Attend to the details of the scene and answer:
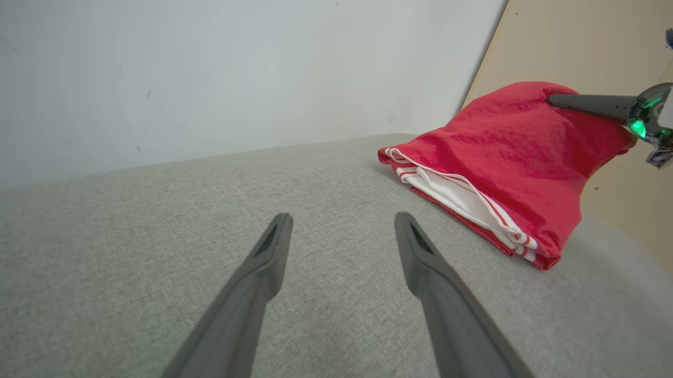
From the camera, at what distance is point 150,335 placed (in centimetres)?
12.0

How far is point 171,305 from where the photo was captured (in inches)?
5.34

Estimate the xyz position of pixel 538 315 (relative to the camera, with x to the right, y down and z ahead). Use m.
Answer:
(0.149, 0.098, 0.182)

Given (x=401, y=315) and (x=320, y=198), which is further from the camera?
(x=320, y=198)

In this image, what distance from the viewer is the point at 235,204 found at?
0.767ft

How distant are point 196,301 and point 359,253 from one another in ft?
0.368

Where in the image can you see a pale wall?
[210,69]

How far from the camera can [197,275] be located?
0.157 meters

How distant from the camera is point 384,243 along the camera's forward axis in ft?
0.701

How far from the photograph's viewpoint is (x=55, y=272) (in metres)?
0.144

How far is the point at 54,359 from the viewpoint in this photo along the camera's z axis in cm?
10.3

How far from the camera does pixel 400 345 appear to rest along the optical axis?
139mm

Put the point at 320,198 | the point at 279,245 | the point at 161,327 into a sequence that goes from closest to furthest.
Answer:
1. the point at 279,245
2. the point at 161,327
3. the point at 320,198

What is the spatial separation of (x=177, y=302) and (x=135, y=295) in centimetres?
2.4

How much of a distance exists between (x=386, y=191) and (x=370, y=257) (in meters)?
0.128

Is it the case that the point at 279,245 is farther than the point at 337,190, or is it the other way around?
the point at 337,190

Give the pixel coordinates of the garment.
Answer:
(499, 147)

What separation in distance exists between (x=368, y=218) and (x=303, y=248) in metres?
0.078

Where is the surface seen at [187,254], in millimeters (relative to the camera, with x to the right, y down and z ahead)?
(-98, 49, 171)
